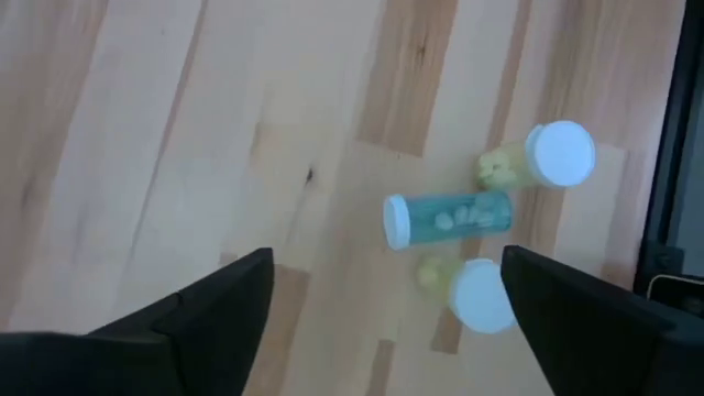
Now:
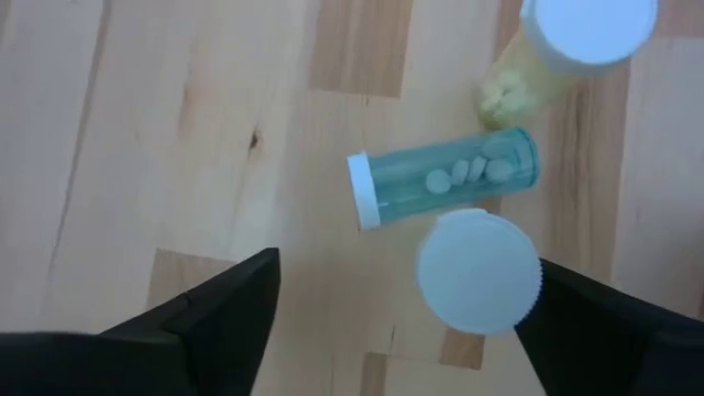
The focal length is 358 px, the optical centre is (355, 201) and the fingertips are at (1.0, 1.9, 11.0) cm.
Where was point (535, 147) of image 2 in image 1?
[510, 204]
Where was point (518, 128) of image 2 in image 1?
[501, 191]
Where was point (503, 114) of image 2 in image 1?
[491, 183]
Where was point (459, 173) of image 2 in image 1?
[459, 218]
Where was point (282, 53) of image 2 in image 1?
[338, 110]
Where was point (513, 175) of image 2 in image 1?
[493, 223]
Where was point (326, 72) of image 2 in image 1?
[371, 129]
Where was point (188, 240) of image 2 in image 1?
[249, 247]
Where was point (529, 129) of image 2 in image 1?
[505, 190]
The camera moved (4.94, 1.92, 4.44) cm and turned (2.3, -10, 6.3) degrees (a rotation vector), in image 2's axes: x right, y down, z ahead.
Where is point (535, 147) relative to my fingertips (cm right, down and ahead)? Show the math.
Same point in image 1: (510, 204)
Lens distortion: small
Without the rotation = (510, 204) rotated by (-2.3, 10, -6.3) degrees = (591, 197)
Shift in x = 591 - 535 = 56 px
Pixels from centre = 591 - 355 = 236 px
Depth = (focal length * move right - pixels from centre * move ahead) / shift = (358 * 4.94 - 236 * 4.44) / 56 = (1768.52 - 1047.84) / 56 = 720.68 / 56 = 12.9 cm
Right of the camera = (x - centre x) * depth / focal length = (535 - 355) * 12.9 / 358 = 6.5 cm
Down from the camera = (y - centre y) * depth / focal length = (147 - 201) * 12.9 / 358 = -1.9 cm
From the fingertips = (right, down, depth) - fingertips = (6.5, -1.9, 12.9) - (1.0, 1.9, 11.0) = (5.5, -3.8, 1.9) cm
Is that point where the fingertips would close? no
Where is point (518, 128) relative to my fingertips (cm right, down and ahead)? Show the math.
Same point in image 1: (501, 191)
Lens distortion: small
Without the rotation = (501, 191) rotated by (-2.3, 10, -6.3) degrees = (579, 184)
Shift in x = 579 - 518 = 61 px
Pixels from centre = 579 - 355 = 224 px
Depth = (focal length * move right - pixels from centre * move ahead) / shift = (358 * 4.94 - 224 * 4.44) / 61 = (1768.52 - 994.56) / 61 = 773.96 / 61 = 12.7 cm
Right of the camera = (x - centre x) * depth / focal length = (518 - 355) * 12.7 / 358 = 5.8 cm
Down from the camera = (y - centre y) * depth / focal length = (128 - 201) * 12.7 / 358 = -2.6 cm
From the fingertips = (right, down, depth) - fingertips = (5.8, -2.6, 12.7) - (1.0, 1.9, 11.0) = (4.8, -4.5, 1.7) cm
Is that point where the fingertips would close? no
